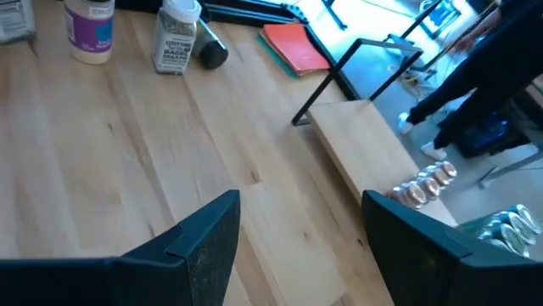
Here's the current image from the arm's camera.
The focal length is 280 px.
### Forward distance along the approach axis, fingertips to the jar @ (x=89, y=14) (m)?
0.24

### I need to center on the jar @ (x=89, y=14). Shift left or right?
left

